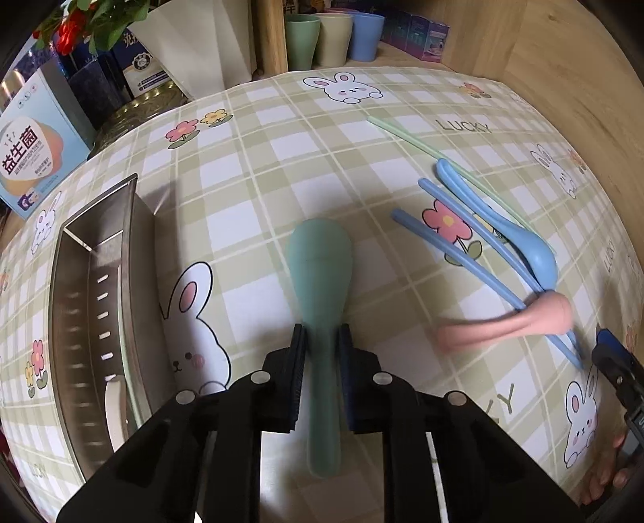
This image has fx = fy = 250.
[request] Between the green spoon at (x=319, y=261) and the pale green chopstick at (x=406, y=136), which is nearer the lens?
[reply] the green spoon
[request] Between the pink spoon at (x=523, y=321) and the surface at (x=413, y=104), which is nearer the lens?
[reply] the pink spoon at (x=523, y=321)
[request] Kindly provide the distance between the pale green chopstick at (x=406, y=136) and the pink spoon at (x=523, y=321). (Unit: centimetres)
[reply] 18.2 cm
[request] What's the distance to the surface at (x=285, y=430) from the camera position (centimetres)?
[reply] 6.5 cm
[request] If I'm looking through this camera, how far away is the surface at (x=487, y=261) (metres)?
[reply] 0.149 m
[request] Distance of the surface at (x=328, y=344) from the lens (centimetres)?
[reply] 11.9 cm
